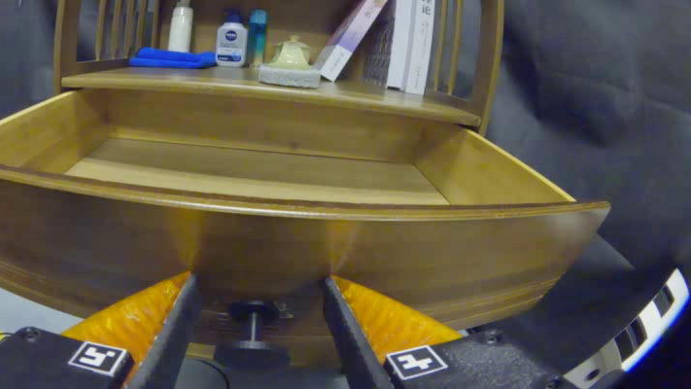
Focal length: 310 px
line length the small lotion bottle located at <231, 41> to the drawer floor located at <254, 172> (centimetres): 35
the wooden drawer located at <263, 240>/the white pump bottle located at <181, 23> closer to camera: wooden drawer
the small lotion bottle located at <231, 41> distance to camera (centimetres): 51
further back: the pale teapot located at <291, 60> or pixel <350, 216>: pale teapot located at <291, 60>
